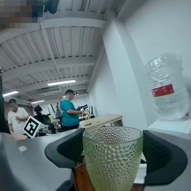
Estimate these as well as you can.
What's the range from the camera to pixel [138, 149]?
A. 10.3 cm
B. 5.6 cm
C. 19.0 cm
B
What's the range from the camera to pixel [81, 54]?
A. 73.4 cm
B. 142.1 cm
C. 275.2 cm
C
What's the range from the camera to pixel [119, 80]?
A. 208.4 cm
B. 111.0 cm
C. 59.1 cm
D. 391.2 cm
B
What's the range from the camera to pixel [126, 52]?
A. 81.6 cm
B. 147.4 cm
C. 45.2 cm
A
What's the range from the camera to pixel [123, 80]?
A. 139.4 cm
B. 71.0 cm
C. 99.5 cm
C
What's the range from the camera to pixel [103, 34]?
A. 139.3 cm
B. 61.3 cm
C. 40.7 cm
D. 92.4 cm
A
